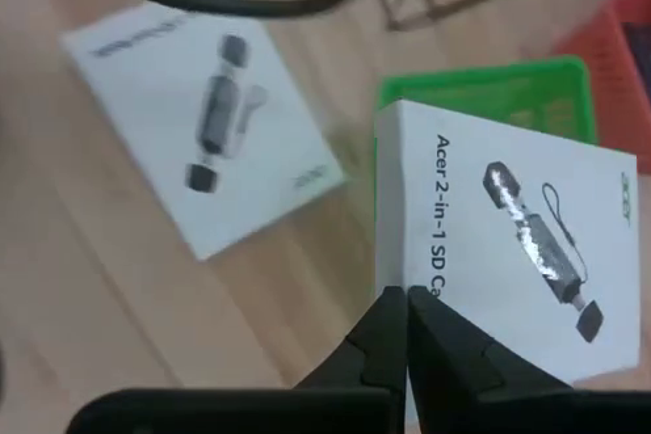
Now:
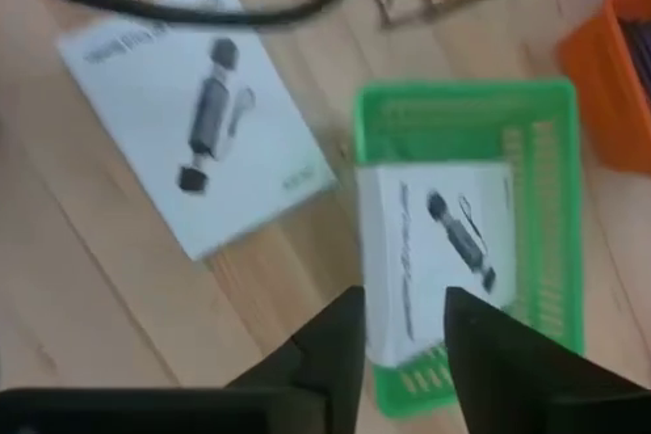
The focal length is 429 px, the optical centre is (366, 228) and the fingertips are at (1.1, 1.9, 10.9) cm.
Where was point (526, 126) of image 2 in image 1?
[540, 107]
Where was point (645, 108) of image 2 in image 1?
[648, 105]
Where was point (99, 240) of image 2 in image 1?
[103, 241]
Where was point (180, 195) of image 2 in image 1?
[189, 194]
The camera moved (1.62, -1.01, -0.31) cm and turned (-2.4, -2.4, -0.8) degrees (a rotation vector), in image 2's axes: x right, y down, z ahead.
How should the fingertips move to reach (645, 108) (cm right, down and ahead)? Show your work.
Same point in image 1: (648, 105)
Lens distortion: small
Corrected for the turn = (648, 105) rotated by (2.4, 2.4, 0.8) degrees = (680, 86)
Disparity in x = 680 - 645 = 35 px
Pixels from centre = 680 - 366 = 314 px
Depth = (focal length * move right - pixels from centre * move ahead) / disparity = (429 * 1.62 - 314 * (-0.31)) / 35 = (694.98 - (-97.34)) / 35 = 792.32 / 35 = 22.6 cm
Right of the camera ≈ 14.9 cm
Down from the camera ≈ -6.4 cm
Offset = (right, down, depth) - fingertips = (14.9, -6.4, 22.6) - (1.1, 1.9, 10.9) = (13.8, -8.3, 11.7) cm
Would the fingertips close on that exact spot? no
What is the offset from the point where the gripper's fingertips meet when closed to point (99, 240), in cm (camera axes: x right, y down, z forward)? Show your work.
Same point in image 1: (103, 241)
Lens distortion: small
Corrected for the turn = (103, 241) rotated by (2.4, 2.4, 0.8) degrees = (127, 219)
Disparity in x = 127 - 99 = 28 px
Pixels from centre = 127 - 366 = -239 px
Depth = (focal length * move right - pixels from centre * move ahead) / disparity = (429 * 1.62 - (-239) * (-0.31)) / 28 = (694.98 - 74.09) / 28 = 620.89 / 28 = 22.2 cm
Right of the camera ≈ -14.0 cm
Down from the camera ≈ 0.6 cm
Offset = (right, down, depth) - fingertips = (-14.0, 0.6, 22.2) - (1.1, 1.9, 10.9) = (-15.1, -1.3, 11.3) cm
Would the fingertips close on that exact spot? no
